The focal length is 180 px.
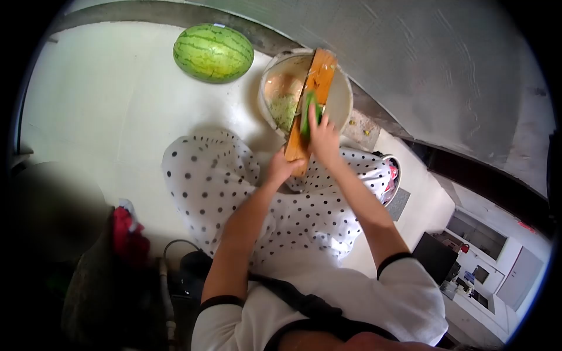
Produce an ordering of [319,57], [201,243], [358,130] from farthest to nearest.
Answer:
[358,130]
[319,57]
[201,243]

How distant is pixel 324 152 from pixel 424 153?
1.37 meters

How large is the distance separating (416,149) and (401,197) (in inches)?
16.44

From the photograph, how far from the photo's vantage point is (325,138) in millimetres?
400

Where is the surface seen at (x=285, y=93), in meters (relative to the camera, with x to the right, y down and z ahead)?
(-0.004, -0.334, 0.673)

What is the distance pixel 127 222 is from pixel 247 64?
0.82 meters

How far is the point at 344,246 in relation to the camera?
493 mm

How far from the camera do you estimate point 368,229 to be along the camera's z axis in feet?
1.09

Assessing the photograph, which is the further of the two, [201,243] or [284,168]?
[284,168]

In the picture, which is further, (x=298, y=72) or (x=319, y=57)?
(x=298, y=72)

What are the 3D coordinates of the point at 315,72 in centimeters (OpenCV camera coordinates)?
(8.0, -28.9, 43.5)

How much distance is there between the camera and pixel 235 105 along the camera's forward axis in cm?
64.0

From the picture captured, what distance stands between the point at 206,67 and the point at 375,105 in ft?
2.22

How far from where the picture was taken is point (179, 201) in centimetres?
28.9

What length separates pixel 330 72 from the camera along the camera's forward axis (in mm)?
451

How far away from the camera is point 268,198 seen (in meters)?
0.41

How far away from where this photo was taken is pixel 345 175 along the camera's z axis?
1.211ft

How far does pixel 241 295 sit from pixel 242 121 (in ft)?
1.97

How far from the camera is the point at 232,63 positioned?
0.43 m

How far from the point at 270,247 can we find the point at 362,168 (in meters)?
0.34

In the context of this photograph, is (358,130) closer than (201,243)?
No

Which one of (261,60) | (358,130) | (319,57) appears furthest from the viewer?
(358,130)

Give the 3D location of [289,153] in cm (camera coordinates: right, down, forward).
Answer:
(0.9, -6.0, 48.2)
